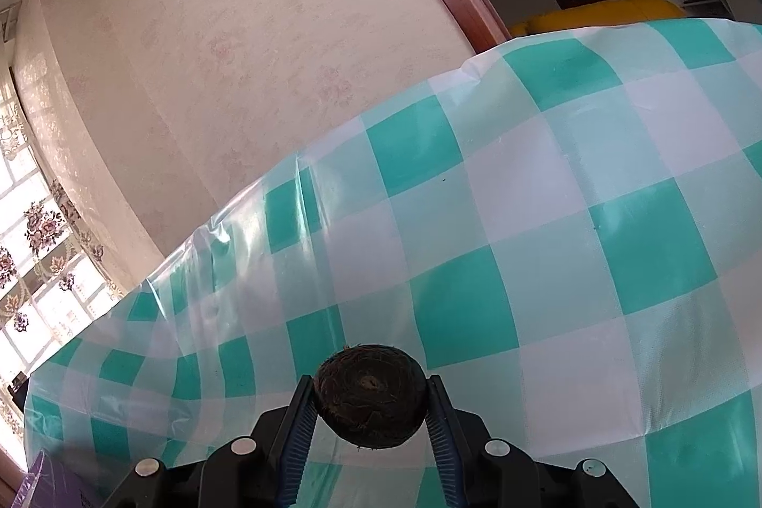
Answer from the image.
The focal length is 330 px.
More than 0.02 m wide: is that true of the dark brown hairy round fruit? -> Yes.
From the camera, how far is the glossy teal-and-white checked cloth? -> 0.140 m.
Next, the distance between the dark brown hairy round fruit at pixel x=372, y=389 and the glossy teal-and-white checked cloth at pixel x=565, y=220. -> 0.123 m.
